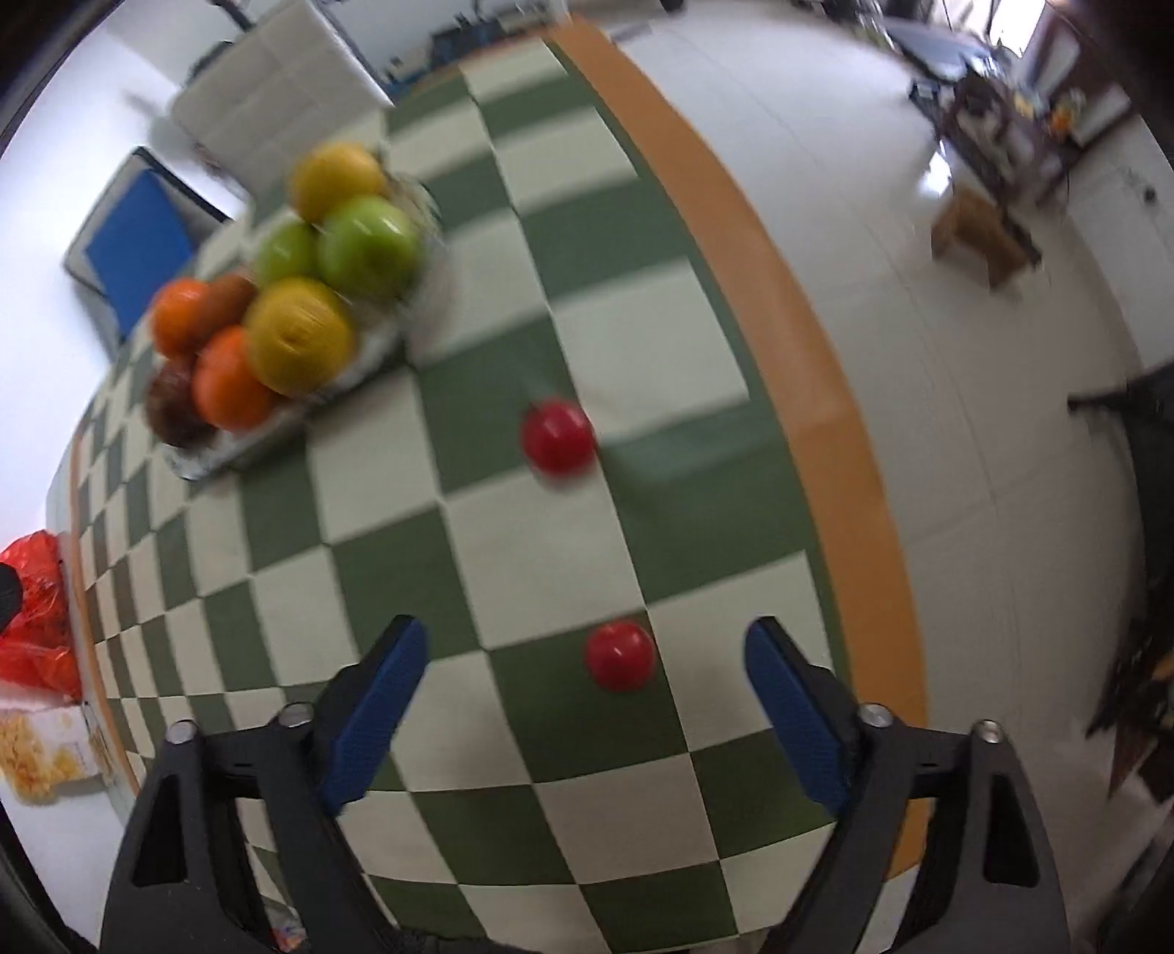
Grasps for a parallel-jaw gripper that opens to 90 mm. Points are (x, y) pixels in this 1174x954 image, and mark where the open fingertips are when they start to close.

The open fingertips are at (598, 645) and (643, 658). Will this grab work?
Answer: No

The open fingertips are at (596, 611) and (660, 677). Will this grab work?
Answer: Yes

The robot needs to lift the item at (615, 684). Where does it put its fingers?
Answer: [[566, 630], [675, 671]]

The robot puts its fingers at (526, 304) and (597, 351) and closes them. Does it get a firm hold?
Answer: No

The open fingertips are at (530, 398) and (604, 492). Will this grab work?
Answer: Yes

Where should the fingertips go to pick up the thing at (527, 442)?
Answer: [[525, 488], [602, 401]]

